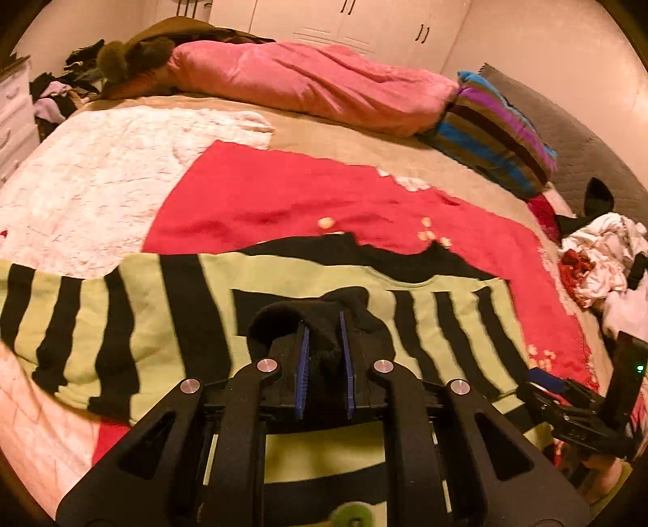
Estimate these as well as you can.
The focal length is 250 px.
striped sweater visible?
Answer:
Yes.
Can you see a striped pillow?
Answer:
Yes.
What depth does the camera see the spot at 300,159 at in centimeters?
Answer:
38.4
